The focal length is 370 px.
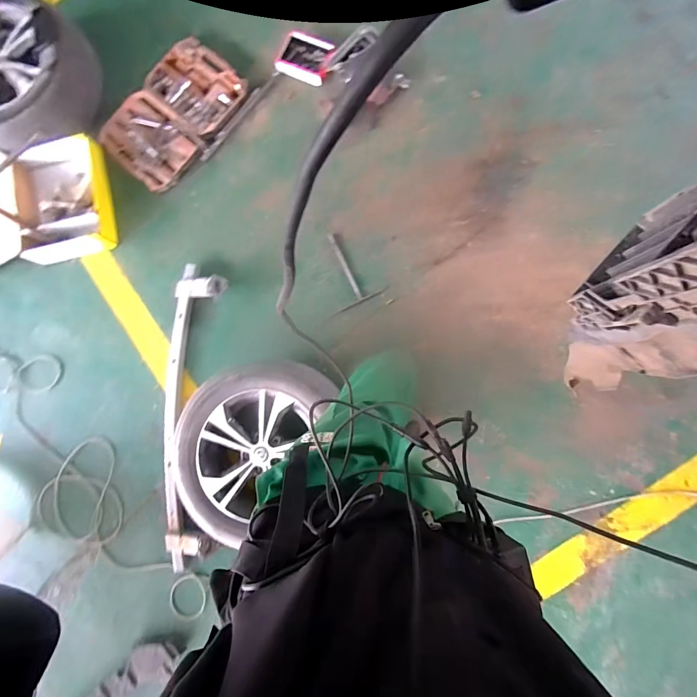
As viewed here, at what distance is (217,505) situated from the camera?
1.16m

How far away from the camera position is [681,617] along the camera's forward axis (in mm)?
1217

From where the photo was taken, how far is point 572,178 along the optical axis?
129.4 centimetres

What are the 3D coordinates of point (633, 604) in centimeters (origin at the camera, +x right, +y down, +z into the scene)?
(95.1, 85.3, 122.2)

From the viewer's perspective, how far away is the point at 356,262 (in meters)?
1.38

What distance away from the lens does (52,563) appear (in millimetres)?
1330

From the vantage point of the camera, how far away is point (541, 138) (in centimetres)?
131.8

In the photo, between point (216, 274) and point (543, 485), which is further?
point (216, 274)

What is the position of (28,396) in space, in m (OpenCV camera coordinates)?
(-1.242, 0.187, 1.419)

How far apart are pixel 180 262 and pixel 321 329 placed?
2.110 feet

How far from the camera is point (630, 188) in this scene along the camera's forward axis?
121.5 cm

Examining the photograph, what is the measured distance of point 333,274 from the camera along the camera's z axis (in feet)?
4.47

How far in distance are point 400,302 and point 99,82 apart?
1.48 m

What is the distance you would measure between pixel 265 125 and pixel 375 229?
2.005ft

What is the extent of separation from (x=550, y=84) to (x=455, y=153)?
36.1 centimetres

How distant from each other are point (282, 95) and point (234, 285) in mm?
770

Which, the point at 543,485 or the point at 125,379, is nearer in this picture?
the point at 543,485

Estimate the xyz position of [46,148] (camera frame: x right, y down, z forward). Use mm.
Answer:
(-1230, -815, 1492)

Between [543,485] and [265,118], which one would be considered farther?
[265,118]

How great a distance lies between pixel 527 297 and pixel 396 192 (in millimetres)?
638

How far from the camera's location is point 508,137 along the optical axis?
1354 millimetres
